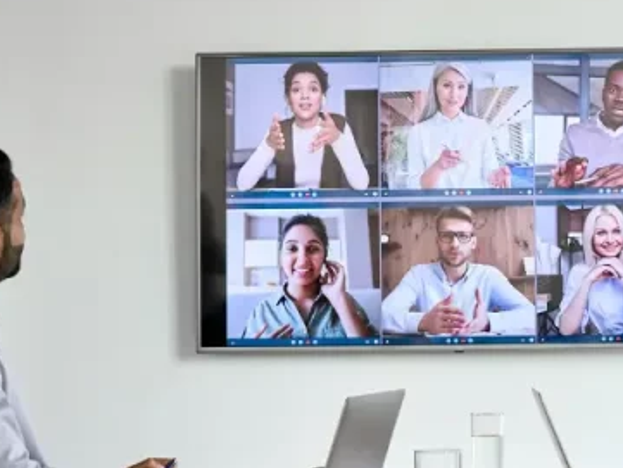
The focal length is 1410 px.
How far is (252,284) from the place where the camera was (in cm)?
443

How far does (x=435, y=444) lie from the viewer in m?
4.33

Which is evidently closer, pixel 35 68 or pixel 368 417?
pixel 368 417

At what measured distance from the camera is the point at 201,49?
4.54 metres

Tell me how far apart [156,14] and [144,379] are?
1.15 m

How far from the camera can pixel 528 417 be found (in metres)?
4.37

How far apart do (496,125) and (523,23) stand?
345mm

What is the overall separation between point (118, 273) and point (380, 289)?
832 millimetres

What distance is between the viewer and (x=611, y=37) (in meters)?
4.37

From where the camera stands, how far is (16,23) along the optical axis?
463 cm

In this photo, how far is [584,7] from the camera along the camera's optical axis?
14.4 feet

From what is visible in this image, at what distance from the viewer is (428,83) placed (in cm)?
439

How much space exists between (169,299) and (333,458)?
2.66 metres

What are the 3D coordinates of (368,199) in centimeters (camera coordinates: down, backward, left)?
(-11, -438, -18)

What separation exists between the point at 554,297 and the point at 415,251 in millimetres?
457

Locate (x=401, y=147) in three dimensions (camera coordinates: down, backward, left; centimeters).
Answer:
(-27, -438, -28)

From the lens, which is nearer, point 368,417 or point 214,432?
point 368,417

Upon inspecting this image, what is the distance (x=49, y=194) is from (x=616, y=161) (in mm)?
1788

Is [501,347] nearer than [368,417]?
No

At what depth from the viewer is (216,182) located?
4443mm

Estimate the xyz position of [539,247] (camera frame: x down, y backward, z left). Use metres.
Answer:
(0.04, -4.32, -0.71)
